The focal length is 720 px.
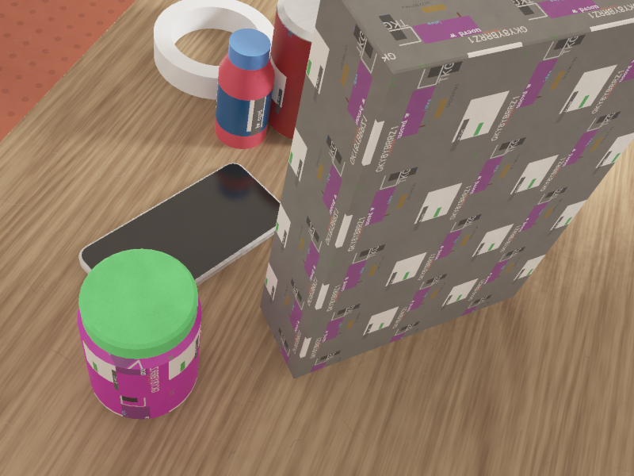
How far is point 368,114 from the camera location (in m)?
0.28

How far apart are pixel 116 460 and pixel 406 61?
0.30m

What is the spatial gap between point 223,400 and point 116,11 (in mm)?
1666

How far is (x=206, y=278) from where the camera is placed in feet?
1.65

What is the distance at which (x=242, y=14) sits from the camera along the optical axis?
63.8cm

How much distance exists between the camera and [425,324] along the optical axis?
501 millimetres

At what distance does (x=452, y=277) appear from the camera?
450 mm

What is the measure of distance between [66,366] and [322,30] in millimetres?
278

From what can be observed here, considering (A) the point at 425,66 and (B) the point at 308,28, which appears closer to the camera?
(A) the point at 425,66

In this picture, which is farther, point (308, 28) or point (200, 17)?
point (200, 17)

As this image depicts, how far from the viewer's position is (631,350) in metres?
0.53

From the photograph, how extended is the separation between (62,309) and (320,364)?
0.571ft

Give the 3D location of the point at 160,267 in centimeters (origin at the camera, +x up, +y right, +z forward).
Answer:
(-1.6, -8.5, 39.3)

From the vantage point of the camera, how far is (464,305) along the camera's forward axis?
0.51m

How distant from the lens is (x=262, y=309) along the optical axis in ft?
1.62

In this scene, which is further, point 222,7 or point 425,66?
point 222,7

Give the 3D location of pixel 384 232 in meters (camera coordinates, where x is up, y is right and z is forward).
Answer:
(0.003, 0.034, 0.358)
